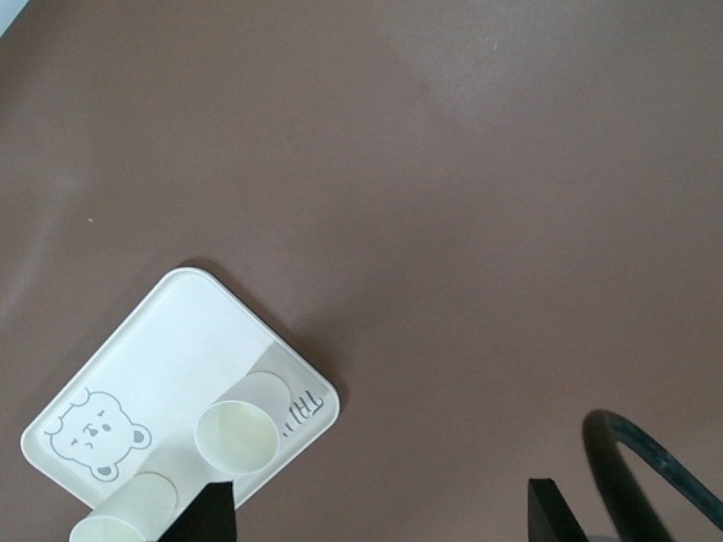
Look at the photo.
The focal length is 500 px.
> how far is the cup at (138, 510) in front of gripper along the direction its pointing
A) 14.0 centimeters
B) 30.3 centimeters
B
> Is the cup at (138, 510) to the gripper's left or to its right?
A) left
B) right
A
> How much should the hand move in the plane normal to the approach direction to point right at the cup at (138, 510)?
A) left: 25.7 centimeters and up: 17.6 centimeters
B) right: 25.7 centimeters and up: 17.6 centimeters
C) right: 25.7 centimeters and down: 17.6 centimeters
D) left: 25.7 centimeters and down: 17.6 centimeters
D
